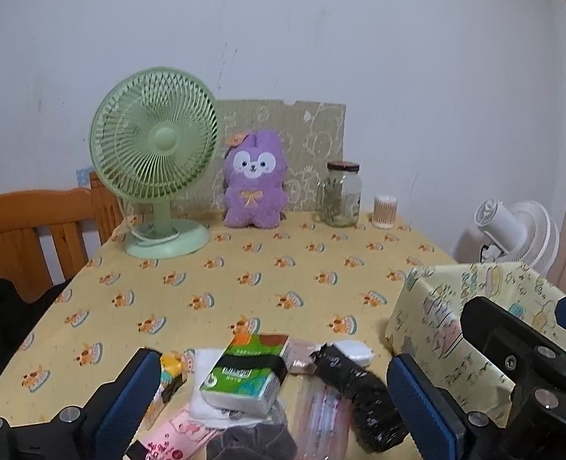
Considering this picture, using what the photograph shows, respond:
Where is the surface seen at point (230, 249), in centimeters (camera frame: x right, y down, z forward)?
(-9.7, 3.6, 54.9)

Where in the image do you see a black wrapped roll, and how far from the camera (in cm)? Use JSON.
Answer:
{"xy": [362, 396], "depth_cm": 20.4}

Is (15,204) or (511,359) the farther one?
(15,204)

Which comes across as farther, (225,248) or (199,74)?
(199,74)

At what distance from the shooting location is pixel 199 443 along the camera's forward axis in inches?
7.36

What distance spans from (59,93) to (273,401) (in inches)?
32.98

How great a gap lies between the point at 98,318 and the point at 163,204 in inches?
10.45

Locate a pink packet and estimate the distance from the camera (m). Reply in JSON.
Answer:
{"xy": [166, 453], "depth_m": 0.171}

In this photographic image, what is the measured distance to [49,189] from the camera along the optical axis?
2.092ft

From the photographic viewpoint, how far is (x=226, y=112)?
2.207 feet

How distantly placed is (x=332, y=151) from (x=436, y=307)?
579 mm

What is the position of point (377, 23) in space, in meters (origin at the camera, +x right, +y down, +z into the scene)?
(0.246, -0.548, 0.629)

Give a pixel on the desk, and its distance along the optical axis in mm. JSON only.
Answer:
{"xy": [269, 269], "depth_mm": 482}

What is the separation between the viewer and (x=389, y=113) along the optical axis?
2.363ft

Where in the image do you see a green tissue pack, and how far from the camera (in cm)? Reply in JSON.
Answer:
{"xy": [247, 374], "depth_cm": 20.9}

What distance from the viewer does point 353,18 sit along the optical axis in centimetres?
62.1

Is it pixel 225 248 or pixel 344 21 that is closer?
pixel 225 248

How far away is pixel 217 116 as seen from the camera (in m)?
0.48

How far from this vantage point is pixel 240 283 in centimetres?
43.9

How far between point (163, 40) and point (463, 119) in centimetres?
83.1

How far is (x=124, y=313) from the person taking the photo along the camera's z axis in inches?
13.84
